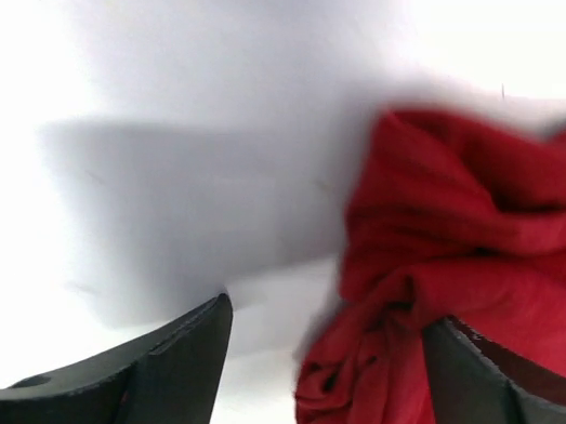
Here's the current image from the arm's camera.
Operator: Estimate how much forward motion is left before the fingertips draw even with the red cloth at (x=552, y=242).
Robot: About 2.2 cm
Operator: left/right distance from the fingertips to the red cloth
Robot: Right by 8.2 cm
